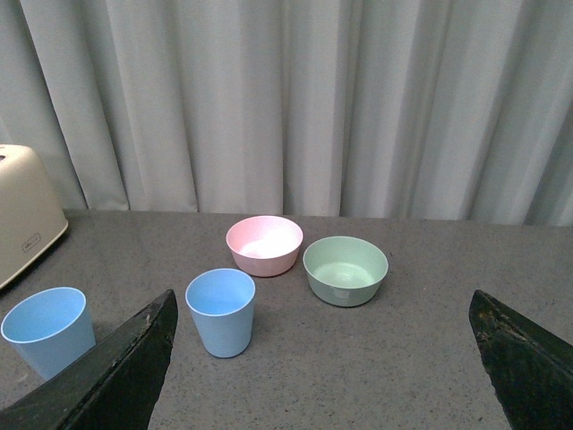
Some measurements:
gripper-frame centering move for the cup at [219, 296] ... 9 centimeters left, 24 centimeters down
